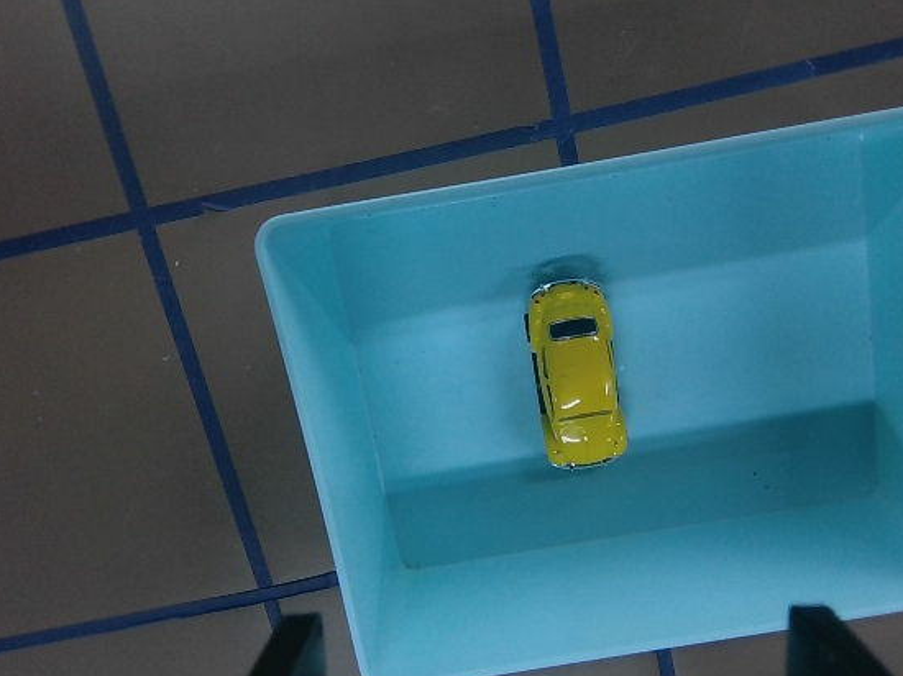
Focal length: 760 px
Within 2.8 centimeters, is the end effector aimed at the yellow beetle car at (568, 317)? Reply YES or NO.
NO
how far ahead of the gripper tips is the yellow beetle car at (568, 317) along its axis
260 millimeters
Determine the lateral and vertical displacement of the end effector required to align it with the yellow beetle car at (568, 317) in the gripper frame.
28 millimeters right; 53 millimeters up
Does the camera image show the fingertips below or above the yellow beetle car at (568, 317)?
below
